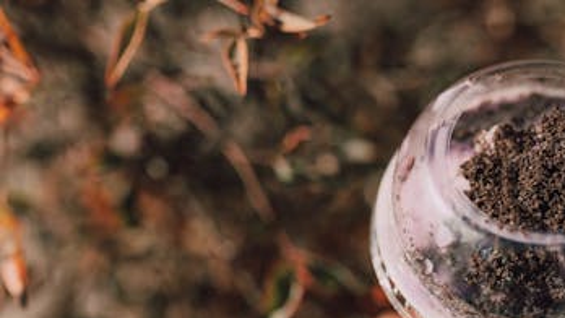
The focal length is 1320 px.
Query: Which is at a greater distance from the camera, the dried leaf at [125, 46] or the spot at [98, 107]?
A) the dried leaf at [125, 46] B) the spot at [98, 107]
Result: B)
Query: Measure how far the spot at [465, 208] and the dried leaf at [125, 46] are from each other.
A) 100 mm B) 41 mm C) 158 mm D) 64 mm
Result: C)
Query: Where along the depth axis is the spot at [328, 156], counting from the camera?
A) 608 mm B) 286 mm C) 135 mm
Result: A)
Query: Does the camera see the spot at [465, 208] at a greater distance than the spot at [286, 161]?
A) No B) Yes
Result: A)
